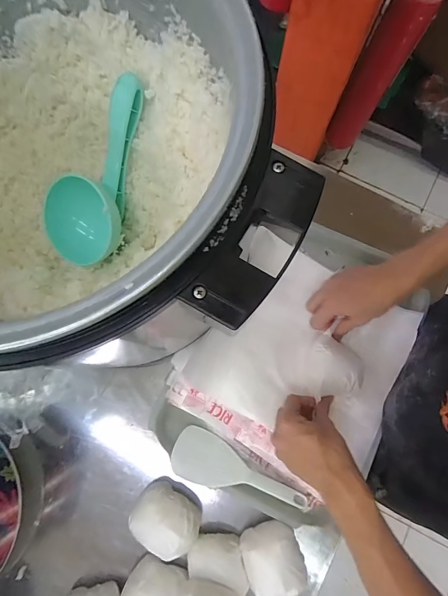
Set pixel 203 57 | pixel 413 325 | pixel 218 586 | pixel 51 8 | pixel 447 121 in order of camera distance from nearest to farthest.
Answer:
pixel 203 57 → pixel 51 8 → pixel 218 586 → pixel 413 325 → pixel 447 121

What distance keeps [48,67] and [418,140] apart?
4.849 ft

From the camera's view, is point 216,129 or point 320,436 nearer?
point 216,129

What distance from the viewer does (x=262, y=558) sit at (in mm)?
406

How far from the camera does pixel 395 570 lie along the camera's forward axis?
0.995ft

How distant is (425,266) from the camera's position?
395mm

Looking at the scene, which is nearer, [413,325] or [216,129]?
[216,129]

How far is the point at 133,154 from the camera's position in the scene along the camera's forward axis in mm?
375

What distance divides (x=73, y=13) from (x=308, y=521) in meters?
0.65

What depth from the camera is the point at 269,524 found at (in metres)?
0.44

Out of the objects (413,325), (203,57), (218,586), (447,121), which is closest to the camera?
(203,57)

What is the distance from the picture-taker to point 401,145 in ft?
4.60

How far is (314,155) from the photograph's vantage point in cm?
143.3

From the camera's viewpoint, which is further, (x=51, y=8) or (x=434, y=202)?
(x=434, y=202)

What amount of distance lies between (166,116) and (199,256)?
200 mm

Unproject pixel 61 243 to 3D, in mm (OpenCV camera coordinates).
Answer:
(-190, -64, 389)

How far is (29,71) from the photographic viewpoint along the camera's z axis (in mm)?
362

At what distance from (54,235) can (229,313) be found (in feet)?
0.93

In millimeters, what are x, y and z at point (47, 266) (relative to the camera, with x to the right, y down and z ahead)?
(-210, -38, 395)

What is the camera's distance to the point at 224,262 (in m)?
0.21

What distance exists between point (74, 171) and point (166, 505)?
0.45 meters

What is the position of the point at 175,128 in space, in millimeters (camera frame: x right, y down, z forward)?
(-48, -170, 333)

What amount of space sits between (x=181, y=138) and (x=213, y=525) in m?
0.49
